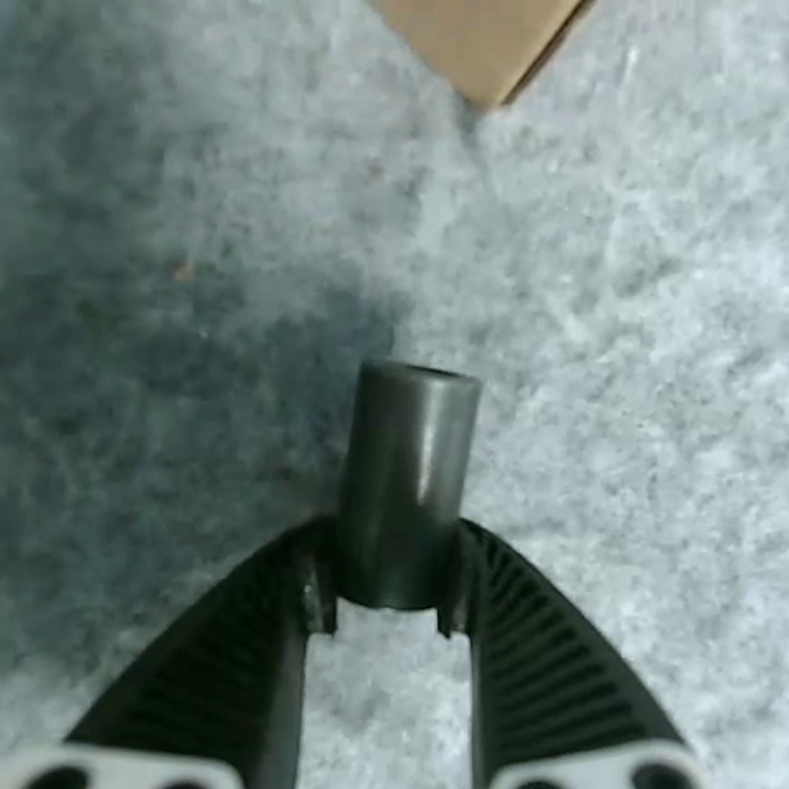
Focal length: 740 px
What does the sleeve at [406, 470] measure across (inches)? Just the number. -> 0.7
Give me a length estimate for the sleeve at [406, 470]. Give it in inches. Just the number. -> 1.5
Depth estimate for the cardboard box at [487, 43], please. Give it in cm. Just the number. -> 13.1
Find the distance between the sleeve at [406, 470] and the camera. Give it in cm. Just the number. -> 11.1
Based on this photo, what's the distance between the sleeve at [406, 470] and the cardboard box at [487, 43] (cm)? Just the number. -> 7.7
